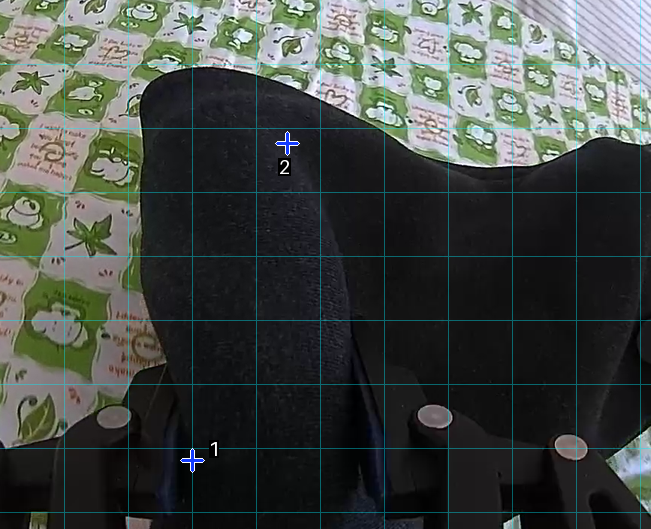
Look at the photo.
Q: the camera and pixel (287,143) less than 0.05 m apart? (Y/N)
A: N.
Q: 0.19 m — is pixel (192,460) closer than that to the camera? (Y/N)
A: Y.
